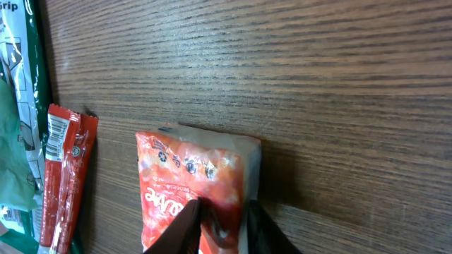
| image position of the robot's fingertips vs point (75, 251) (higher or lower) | higher |
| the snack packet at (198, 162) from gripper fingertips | 2.4 centimetres |
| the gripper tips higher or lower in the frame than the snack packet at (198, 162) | lower |
